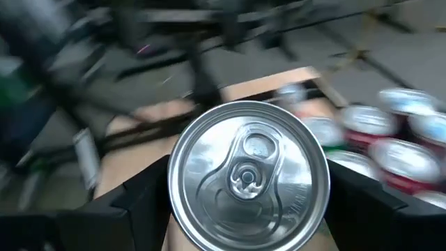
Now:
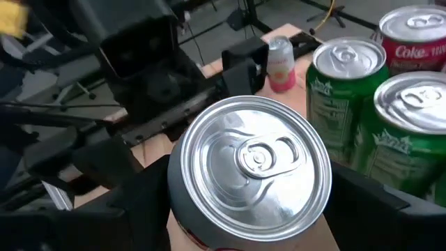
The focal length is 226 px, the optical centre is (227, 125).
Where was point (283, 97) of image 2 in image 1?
hidden
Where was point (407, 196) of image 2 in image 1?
on the gripper
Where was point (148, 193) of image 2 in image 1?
on the gripper
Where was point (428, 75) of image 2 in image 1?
[355, 155]
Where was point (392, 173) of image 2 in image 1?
hidden
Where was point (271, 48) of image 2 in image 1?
[284, 91]
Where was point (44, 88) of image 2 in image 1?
[77, 61]
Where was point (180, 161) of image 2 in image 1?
moved
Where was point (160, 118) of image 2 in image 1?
hidden
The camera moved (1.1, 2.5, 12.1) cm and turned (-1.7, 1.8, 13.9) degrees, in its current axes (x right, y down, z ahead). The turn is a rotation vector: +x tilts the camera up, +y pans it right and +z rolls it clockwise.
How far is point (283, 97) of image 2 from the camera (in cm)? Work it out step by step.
Match in image 1: hidden, so can't triangulate
Depth by eye: about 55.3 cm
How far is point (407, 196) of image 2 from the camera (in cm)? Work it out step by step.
Match in image 1: it moves with the camera, so can't triangulate
Depth by eye: about 6.7 cm
